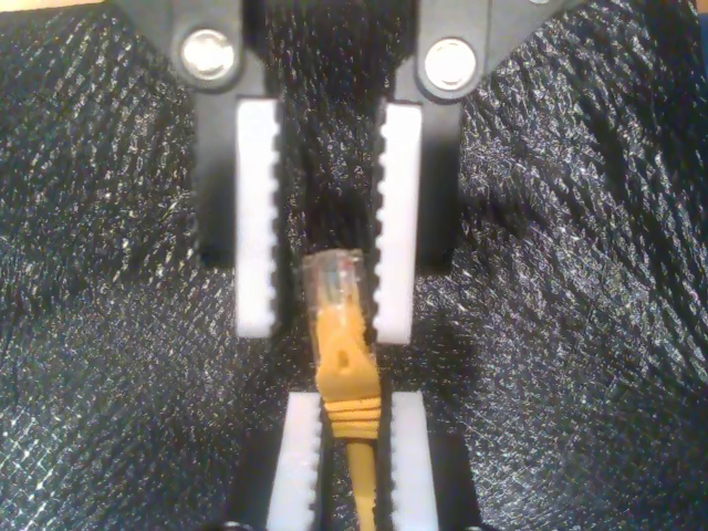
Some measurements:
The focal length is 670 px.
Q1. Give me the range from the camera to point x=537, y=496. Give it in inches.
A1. Roughly 15.0 inches.

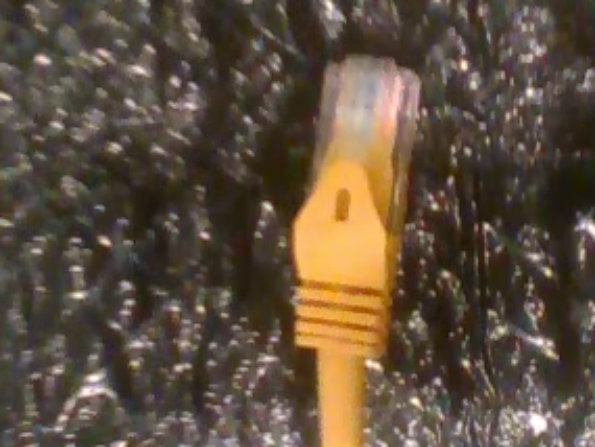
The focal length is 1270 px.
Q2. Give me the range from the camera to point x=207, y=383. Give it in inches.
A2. Roughly 7.0 inches.

